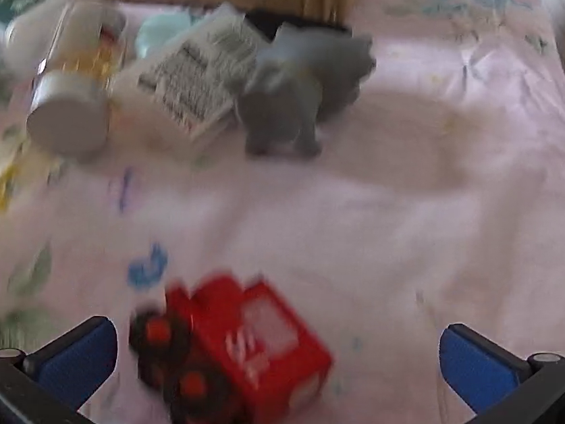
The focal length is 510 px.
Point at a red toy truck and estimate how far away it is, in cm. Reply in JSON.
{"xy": [231, 359], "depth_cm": 12.8}
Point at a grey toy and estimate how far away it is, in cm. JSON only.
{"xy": [302, 79], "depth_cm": 20.5}
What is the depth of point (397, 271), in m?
0.194
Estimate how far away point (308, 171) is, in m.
0.228
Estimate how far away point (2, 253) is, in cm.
19.4
